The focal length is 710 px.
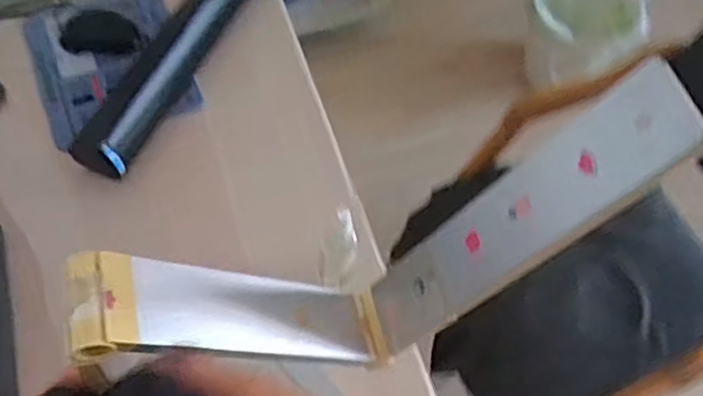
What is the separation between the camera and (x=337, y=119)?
219.5 cm

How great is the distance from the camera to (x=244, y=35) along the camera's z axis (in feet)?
3.217

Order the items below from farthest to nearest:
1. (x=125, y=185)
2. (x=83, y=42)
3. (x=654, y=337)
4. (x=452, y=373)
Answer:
(x=452, y=373)
(x=654, y=337)
(x=83, y=42)
(x=125, y=185)

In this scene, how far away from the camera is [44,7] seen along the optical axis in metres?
1.020

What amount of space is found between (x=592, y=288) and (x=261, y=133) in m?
0.622

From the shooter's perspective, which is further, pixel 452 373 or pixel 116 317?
pixel 452 373

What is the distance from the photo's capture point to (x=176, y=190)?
0.866m

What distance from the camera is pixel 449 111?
2.050 meters

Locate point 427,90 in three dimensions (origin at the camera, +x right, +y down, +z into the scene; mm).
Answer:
(222, -316, 2064)

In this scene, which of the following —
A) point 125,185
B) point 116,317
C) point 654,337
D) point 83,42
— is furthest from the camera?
point 654,337

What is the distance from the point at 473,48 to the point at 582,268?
0.946 m

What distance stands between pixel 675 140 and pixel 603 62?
5.831 feet

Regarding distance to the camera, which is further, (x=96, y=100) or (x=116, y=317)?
(x=96, y=100)

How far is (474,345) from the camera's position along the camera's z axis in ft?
4.320

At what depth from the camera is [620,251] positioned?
1.182 metres

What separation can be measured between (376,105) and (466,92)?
0.938ft

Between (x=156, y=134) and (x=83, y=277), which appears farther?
(x=156, y=134)

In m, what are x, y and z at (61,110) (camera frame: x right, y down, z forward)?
(-0.376, -0.114, 0.895)

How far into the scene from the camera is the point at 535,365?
49.18 inches

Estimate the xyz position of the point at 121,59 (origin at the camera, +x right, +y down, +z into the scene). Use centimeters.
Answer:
(-31.7, -19.2, 95.6)

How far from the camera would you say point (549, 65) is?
1834 mm

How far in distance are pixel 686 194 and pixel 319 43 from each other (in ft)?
4.105

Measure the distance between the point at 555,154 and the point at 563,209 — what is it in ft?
0.082
